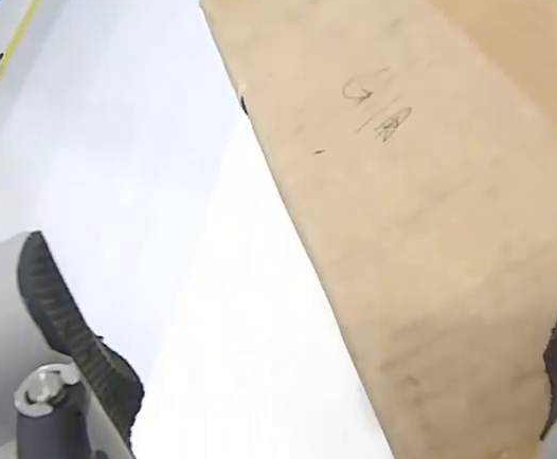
Q1. In the actual world, point (x=161, y=4) is how far from point (x=107, y=373)?
A1. 2328 mm

Q2. Straight-line distance, point (x=449, y=183) to point (x=312, y=38)?
A2. 94 mm

Q3. If I'm looking through this camera, how far away is point (x=109, y=311)?
A3. 1457 mm

Q4. Depth to point (x=312, y=38), please.
A4. 201 mm

Q5. How far into the scene is point (x=266, y=78), counting from the camera?
A5. 204 mm

Q6. Compute the depth of point (x=161, y=4) in camera coordinates.
A6. 2170 mm

Q7. Does point (x=107, y=373) fall at a range of less than 200 mm from the camera? Reply YES or NO.
A7. YES

Q8. Of the two, point (x=449, y=183) and point (x=81, y=96), which one is farther back?
A8. point (x=81, y=96)

